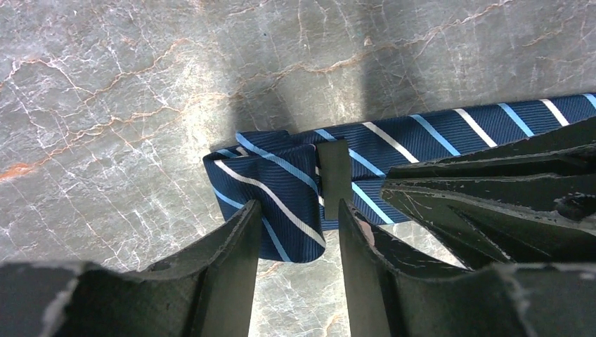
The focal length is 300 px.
**Question:** With a tolerance of 0.6 in, is the gripper pointed at the doubled strip located at column 241, row 178?
**Answer:** No.

